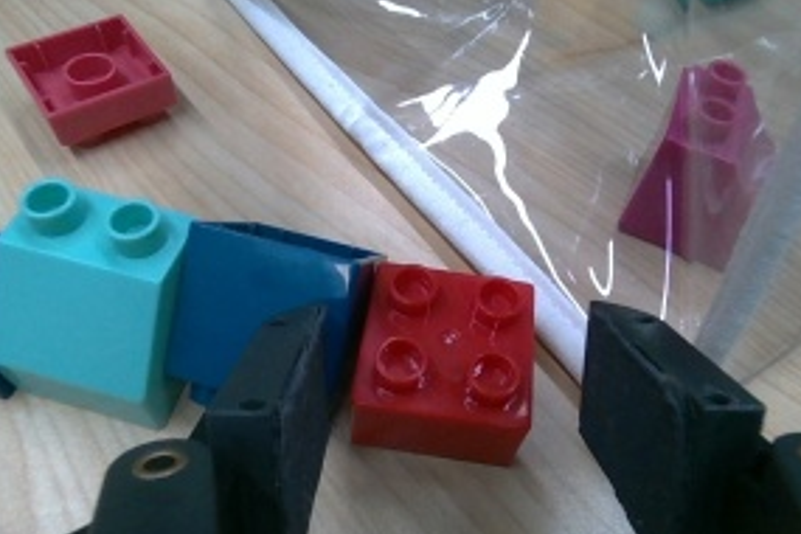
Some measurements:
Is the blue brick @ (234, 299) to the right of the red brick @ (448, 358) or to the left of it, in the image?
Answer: Left.
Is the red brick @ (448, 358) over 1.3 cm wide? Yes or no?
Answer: Yes.
